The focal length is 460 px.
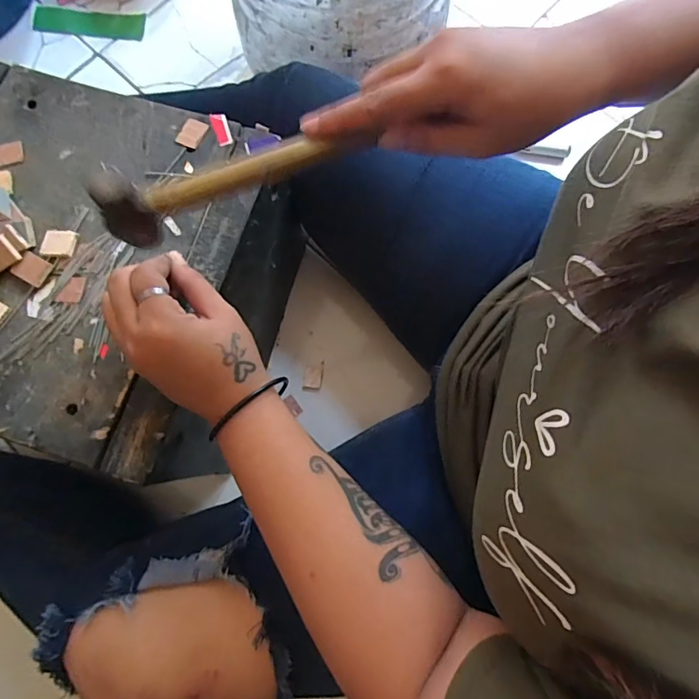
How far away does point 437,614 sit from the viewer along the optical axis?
24.2 centimetres

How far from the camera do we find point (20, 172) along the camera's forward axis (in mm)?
361

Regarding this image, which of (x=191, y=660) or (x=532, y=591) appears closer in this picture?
(x=532, y=591)

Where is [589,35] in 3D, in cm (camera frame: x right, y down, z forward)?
(12.0, -15.8, 22.6)

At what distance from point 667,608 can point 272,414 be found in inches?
8.44

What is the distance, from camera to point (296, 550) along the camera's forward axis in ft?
0.846

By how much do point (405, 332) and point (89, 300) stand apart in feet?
0.922

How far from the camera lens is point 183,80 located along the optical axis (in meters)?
0.617

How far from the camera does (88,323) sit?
1.089 feet

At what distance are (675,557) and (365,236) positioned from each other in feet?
1.160

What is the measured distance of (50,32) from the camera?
0.633 m

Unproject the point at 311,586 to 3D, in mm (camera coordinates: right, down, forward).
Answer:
(-20, 128, 251)

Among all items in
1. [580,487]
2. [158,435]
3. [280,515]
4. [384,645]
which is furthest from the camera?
[158,435]

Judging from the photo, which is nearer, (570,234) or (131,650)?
(570,234)

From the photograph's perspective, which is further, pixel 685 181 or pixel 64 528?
pixel 64 528

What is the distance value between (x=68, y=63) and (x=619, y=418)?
0.793 meters

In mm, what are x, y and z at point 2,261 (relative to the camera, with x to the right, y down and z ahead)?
(-250, -63, 334)

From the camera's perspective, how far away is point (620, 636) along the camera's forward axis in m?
0.139

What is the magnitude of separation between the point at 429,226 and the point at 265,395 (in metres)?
0.213

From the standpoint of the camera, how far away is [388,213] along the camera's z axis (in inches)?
16.29

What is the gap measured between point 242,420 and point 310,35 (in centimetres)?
37.8

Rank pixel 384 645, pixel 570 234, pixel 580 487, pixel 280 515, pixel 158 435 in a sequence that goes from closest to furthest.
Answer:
pixel 580 487 → pixel 570 234 → pixel 384 645 → pixel 280 515 → pixel 158 435

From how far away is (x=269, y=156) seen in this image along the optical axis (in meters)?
0.245
